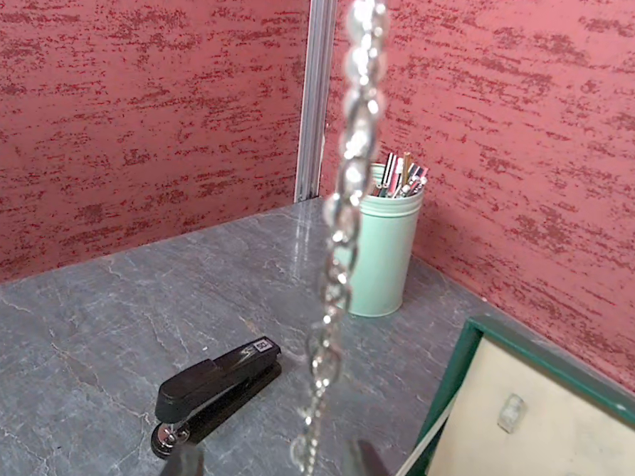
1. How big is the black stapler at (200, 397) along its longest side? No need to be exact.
About 144 mm
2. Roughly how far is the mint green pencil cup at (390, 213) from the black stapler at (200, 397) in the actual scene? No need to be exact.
About 282 mm
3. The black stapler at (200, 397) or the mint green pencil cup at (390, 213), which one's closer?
The black stapler
